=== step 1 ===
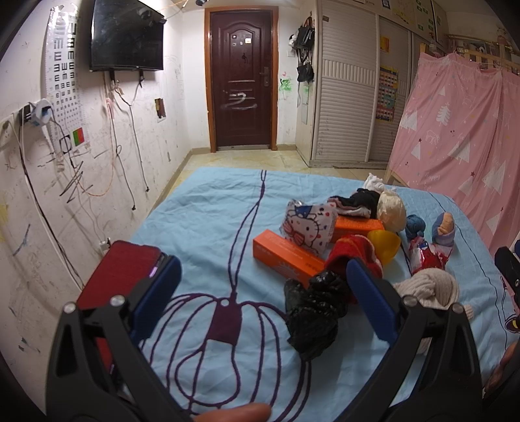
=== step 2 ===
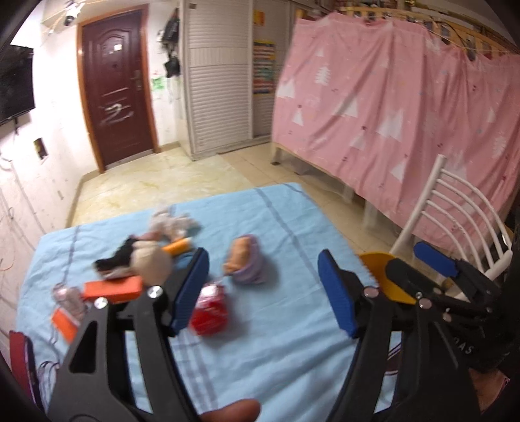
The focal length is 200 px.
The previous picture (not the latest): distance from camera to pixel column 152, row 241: 21.5 cm
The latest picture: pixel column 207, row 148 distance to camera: 212.2 cm
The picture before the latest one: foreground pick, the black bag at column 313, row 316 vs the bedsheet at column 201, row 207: the black bag
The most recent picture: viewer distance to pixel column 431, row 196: 42.8 cm
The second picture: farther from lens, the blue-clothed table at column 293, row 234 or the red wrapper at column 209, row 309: the blue-clothed table
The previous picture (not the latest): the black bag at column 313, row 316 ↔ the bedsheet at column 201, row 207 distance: 21.8 cm
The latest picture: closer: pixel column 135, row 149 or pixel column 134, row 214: pixel column 134, row 214
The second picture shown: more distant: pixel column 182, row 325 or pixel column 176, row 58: pixel column 176, row 58
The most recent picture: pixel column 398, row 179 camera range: 102.4 cm
